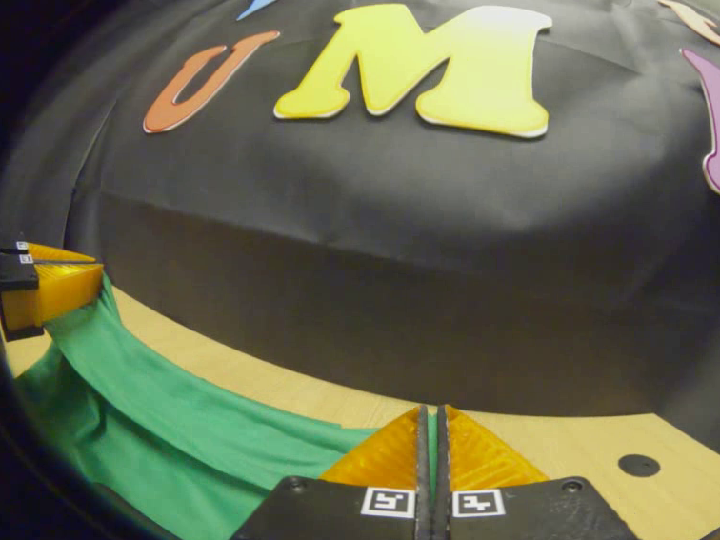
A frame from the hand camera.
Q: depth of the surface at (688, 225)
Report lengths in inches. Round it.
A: The depth is 7 inches.
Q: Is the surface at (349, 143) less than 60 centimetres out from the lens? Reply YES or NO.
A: YES.
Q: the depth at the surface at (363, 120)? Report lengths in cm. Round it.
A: Around 30 centimetres.
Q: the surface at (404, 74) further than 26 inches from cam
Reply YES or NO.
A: NO.
